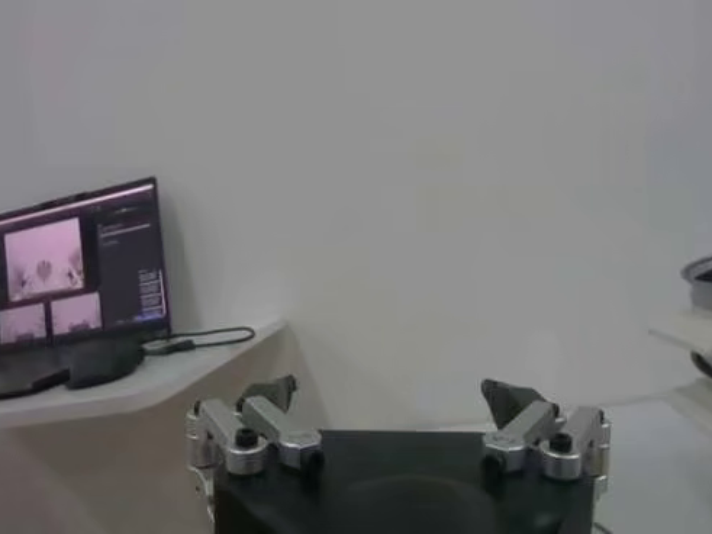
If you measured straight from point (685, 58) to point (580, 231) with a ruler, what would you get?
254 millimetres.

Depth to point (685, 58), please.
600 millimetres.

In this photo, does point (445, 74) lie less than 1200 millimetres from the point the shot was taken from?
Yep.

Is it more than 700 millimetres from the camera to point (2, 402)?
Nope.

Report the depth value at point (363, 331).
734 millimetres.

